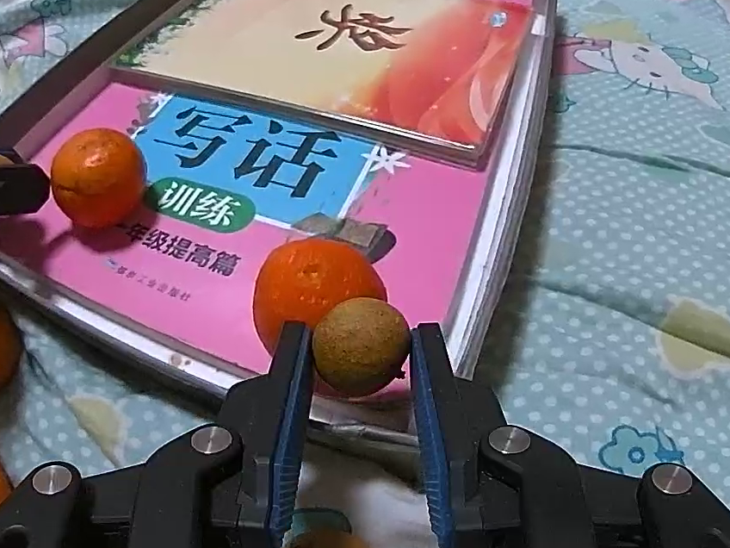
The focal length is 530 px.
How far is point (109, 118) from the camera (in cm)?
24.8
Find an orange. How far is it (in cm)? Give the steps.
Location: (306, 278)
Opposite edges: (253, 309), (365, 257)
Span in the image = sqrt((365 - 253)^2 + (309 - 257)^2) = 123 px
Physical span: about 3.4 cm
Distance from the camera = focal length * physical span / span in the image = 530 * 3.4 / 123 = 14.7 cm
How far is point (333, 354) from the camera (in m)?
0.114
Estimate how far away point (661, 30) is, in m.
0.300
